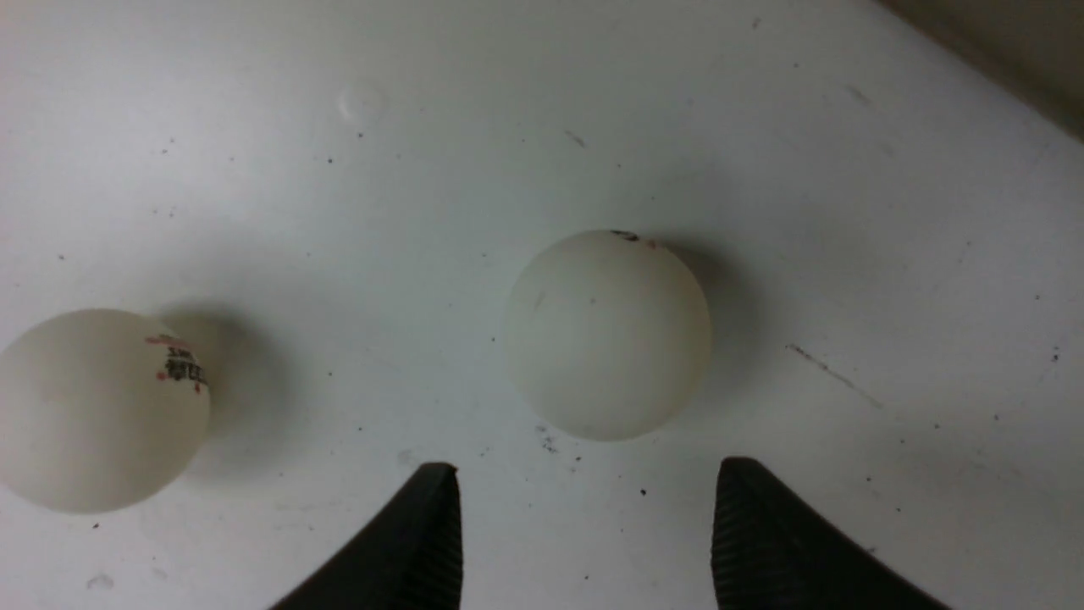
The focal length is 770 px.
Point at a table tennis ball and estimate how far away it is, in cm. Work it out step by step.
Location: (103, 386)
Opposite edges: (104, 309), (104, 510)
Apparent size = 510 − 309 = 201 px
Physical size ≈ 3.9 cm
Depth = focal length × physical size / apparent size = 770 × 3.9 / 201 = 14.9 cm
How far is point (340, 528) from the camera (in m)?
0.181
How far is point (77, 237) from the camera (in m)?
0.174
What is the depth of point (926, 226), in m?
0.164
